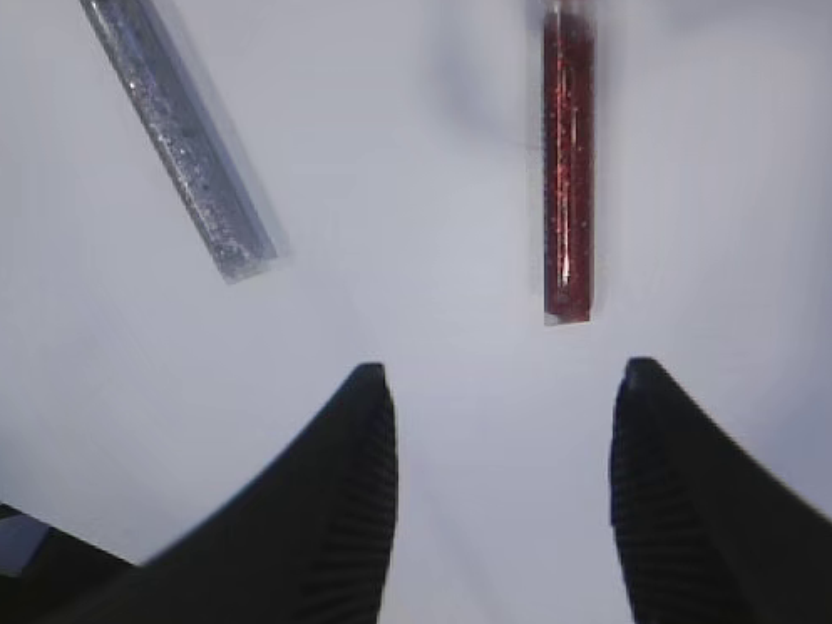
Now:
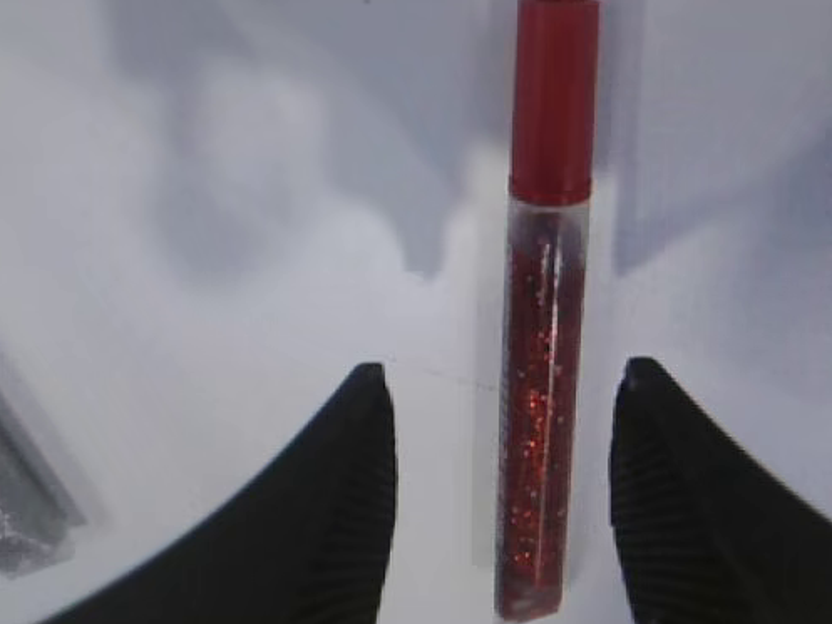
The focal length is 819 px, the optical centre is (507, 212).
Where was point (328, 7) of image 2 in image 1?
out of view
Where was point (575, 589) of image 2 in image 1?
[607, 308]
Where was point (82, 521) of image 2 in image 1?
[275, 255]
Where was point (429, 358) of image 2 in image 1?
[497, 124]
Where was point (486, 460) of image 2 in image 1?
[536, 203]
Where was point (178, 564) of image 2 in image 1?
on the gripper
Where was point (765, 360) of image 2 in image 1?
[720, 119]
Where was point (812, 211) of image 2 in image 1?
[740, 6]
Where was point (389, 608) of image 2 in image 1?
[473, 326]
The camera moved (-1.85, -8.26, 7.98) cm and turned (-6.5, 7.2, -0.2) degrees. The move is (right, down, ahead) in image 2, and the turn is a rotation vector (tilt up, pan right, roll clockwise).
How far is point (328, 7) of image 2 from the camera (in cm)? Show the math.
In image 1: out of view, so can't triangulate
Depth by eye ≈ 13.3 cm
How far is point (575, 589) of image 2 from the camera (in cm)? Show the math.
In image 1: (607, 308)
Lens distortion: small
Corrected for the turn = (607, 308) rotated by (6.5, -7.2, 0.2) degrees = (503, 214)
Shift in y = 214 - 589 = -375 px
Pixels from centre = 214 - 212 = 2 px
Depth = (focal length × move down - pixels from centre × move ahead) / shift = (819 × (-8.26) - 2 × 7.98) / (-375) = (-6764.94 - 15.96) / (-375) = -6780.9 / (-375) = 18.1 cm
